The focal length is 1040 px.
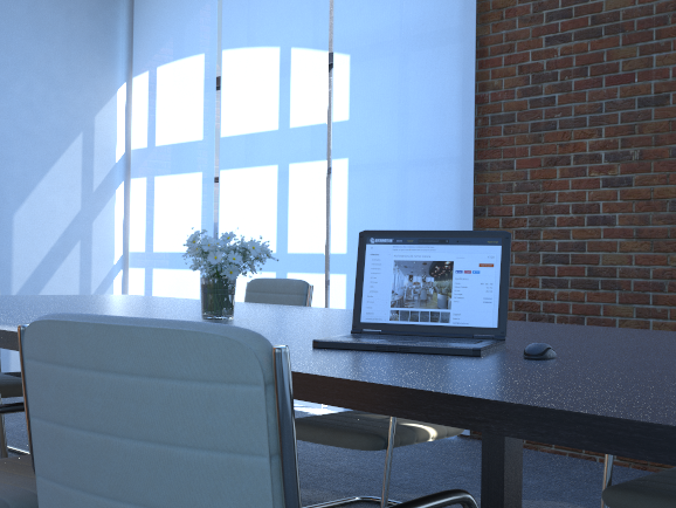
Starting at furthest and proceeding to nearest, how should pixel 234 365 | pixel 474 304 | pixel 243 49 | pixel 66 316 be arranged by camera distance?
pixel 243 49
pixel 474 304
pixel 66 316
pixel 234 365

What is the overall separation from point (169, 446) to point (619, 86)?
4.43 meters

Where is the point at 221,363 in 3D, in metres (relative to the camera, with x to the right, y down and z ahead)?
(-0.15, 0.14, 1.37)

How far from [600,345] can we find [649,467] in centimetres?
286

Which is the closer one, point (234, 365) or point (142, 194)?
point (234, 365)

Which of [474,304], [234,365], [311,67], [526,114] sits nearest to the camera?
[234,365]

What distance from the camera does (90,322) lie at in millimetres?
1489

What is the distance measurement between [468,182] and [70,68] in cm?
401

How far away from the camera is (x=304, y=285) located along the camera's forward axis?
499cm

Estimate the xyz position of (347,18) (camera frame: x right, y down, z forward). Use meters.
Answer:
(0.06, -1.54, 6.78)

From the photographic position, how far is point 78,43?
27.9 feet

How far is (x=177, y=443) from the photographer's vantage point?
1420mm

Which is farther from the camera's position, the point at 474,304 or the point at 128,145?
the point at 128,145

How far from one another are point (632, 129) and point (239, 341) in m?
4.35

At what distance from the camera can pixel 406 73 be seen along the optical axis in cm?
638

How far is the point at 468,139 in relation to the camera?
19.7ft

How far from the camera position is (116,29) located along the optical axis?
8.75 meters

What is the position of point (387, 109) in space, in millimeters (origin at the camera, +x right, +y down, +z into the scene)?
(309, -904, 6496)

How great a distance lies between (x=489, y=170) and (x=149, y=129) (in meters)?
3.57

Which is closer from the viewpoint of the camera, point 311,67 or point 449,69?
point 449,69

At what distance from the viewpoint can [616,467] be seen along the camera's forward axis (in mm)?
5295

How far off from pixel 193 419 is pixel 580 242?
4.39 meters

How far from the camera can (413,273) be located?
2595mm
